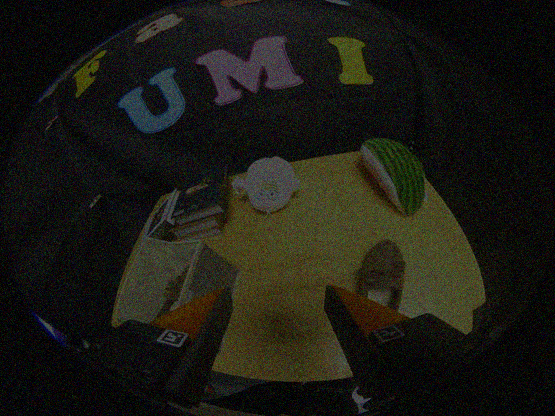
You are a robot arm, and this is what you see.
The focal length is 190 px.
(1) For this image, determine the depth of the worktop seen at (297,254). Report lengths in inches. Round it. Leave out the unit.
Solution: 17
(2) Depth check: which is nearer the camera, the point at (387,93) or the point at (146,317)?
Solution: point at (146,317)
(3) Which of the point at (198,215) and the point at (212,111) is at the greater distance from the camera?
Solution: point at (212,111)
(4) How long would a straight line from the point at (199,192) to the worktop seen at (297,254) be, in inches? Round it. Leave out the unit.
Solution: 14
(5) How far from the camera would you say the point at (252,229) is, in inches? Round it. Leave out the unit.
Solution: 21
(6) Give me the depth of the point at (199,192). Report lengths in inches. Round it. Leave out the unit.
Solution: 21
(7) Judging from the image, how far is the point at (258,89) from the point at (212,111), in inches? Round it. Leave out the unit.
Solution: 8
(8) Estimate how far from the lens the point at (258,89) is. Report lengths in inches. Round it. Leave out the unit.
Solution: 23
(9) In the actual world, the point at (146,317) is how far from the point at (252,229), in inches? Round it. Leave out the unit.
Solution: 16
